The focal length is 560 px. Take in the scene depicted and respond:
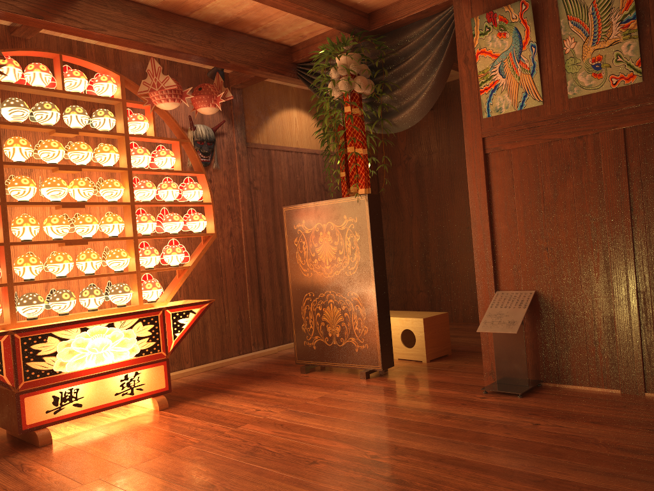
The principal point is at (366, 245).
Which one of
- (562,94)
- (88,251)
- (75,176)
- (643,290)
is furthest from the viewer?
(75,176)

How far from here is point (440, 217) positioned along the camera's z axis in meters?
6.07

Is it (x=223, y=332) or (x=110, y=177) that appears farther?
(x=223, y=332)

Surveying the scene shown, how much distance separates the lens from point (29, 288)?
3.69 m

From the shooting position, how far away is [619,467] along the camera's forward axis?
2.12m

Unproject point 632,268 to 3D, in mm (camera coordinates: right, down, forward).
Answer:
(1399, 123, 2968)

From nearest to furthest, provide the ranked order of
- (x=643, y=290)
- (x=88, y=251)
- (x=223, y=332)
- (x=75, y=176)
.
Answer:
(x=643, y=290) < (x=88, y=251) < (x=75, y=176) < (x=223, y=332)

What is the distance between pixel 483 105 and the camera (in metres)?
3.44

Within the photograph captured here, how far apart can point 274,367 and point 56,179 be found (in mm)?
2088

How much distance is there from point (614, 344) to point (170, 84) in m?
3.03

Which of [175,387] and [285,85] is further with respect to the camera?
[285,85]

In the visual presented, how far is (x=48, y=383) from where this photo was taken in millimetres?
3057

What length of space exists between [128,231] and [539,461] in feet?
9.16

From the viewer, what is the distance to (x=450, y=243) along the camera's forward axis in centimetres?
600

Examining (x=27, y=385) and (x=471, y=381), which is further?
(x=471, y=381)

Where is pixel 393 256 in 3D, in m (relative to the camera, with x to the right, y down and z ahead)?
(0.31, 0.13, 6.50)

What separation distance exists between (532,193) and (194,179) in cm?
279

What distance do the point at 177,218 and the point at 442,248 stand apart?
3076mm

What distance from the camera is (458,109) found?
5.86 m

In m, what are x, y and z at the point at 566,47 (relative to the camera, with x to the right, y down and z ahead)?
(1.10, -1.08, 3.09)

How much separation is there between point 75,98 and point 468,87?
7.92ft

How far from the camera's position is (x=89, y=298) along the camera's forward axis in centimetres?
338

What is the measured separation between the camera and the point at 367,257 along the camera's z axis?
384 cm
